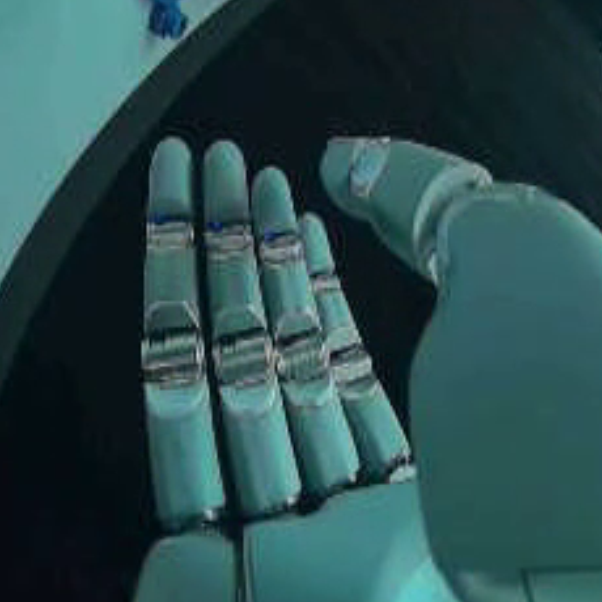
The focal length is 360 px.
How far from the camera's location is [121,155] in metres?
0.279

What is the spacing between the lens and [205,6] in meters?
0.255

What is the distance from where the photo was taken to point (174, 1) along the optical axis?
0.197m

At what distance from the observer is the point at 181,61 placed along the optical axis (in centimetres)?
29.1
